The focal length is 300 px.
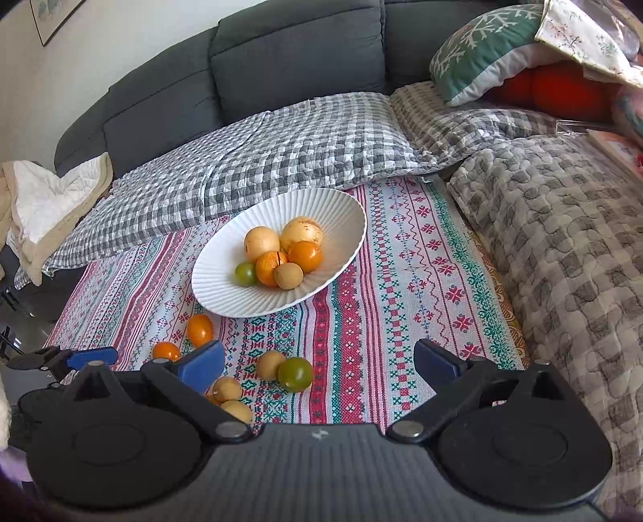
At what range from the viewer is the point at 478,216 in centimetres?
30.3

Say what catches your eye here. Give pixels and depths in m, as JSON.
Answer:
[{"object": "white ribbed plate", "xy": [225, 289], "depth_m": 0.322}]

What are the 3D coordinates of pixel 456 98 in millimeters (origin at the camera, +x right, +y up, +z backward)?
(220, 279, -384)

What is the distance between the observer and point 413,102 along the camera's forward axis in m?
0.59

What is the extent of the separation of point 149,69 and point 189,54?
0.678 feet

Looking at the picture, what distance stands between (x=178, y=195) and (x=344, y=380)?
0.46 meters

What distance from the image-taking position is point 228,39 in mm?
749

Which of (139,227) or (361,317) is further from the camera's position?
(139,227)

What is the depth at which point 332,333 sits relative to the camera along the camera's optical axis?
26.7 centimetres

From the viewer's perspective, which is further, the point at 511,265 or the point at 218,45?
the point at 218,45

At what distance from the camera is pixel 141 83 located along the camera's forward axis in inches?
34.32

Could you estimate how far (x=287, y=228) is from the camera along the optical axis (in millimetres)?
335

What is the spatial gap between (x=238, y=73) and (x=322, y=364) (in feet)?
3.08

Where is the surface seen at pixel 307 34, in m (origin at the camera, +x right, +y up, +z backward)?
(-0.034, 0.697, -0.671)

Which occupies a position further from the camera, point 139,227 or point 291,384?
point 139,227

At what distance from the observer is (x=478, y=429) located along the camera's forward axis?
51 mm

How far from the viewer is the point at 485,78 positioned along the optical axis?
34.3 centimetres

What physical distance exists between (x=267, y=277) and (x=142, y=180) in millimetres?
734
